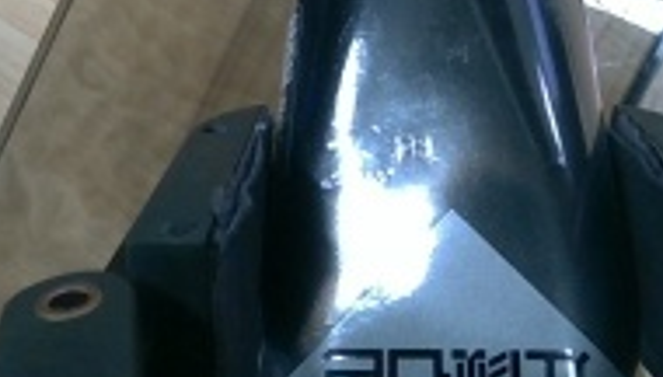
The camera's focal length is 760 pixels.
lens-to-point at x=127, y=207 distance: 28.2 cm
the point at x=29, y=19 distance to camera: 33.1 cm
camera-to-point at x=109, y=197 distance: 27.3 cm
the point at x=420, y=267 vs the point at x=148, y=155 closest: The point at x=420, y=267
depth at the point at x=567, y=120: 8.7 cm
